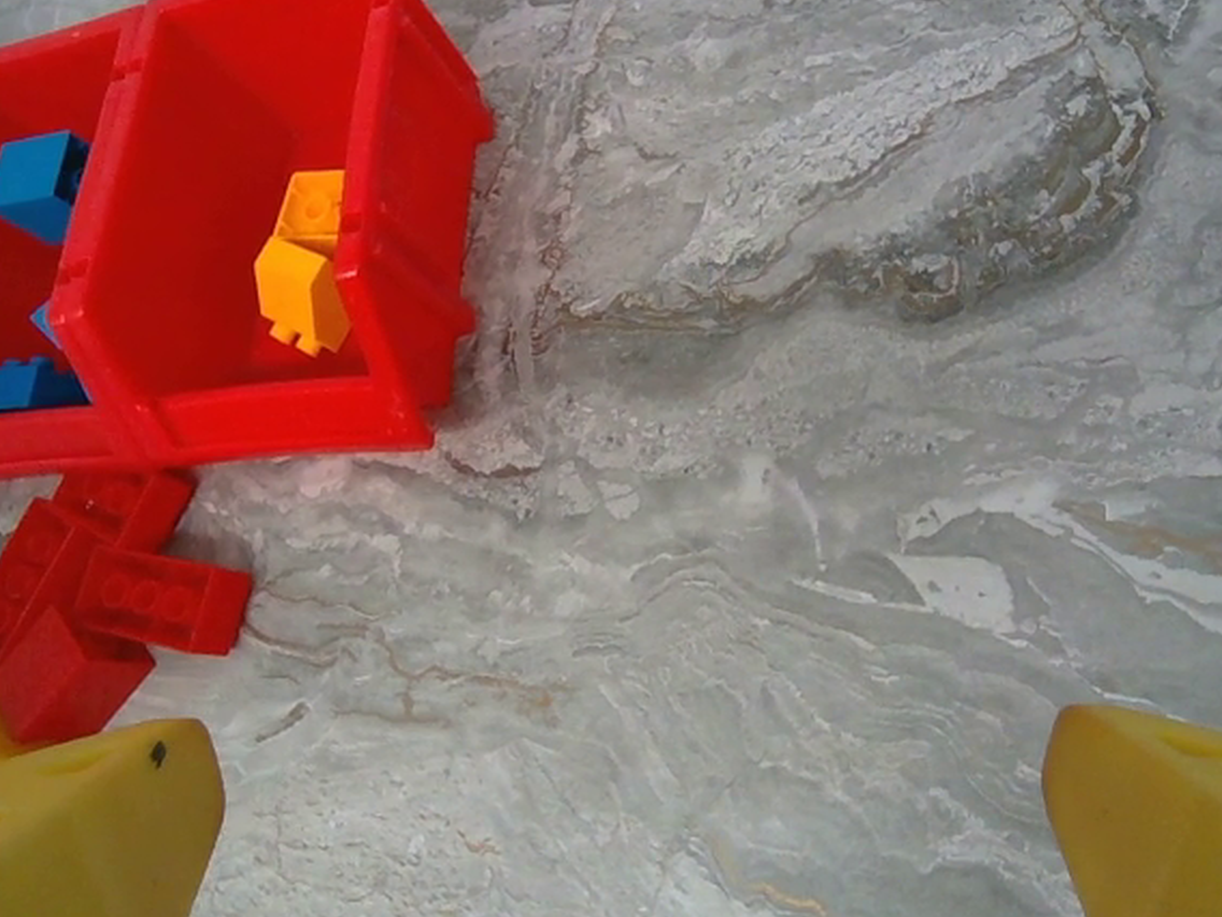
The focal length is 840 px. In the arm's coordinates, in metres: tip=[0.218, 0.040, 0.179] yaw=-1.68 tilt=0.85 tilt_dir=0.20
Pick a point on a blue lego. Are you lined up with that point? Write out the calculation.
Blue lego: pixel (35, 177)
Spot straight below the gripper: (825, 745)
Gap right in the picture ~ -0.287 m
Gap up in the picture ~ 0.225 m
Picture right, in the arm's axes = (cos(yaw), sin(yaw)) = (cos(-1.68), sin(-1.68)) = (-0.109, -0.994)
Picture up, in the arm's axes = (-sin(yaw), cos(yaw)) = (0.994, -0.109)
Move = gap right * picture right + gap up * picture up = -0.287 * (-0.109, -0.994) + 0.225 * (0.994, -0.109) = (0.255, 0.261) m
New position = tip + move = (0.218, 0.040) + (0.255, 0.261) = (0.473, 0.301) m
Length of the move = sqrt(0.255**2 + 0.261**2) = 0.365 m
Lined up (within 0.02 m)? 0.365 >= 0.02, so no
